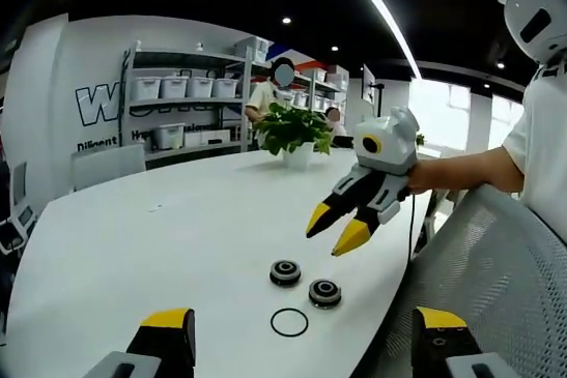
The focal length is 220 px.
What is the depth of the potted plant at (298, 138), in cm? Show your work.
Actual size ~ 31.7 cm
Edge pixels: (258, 130), (329, 144)
Apparent size = sqrt((329 - 258)**2 + (144 - 130)**2) = 72 px
Depth = focal length * actual size / apparent size = 220 * 31.7 / 72 = 96.9 cm
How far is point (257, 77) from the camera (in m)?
2.918
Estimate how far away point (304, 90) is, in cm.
377.5
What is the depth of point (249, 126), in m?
2.655
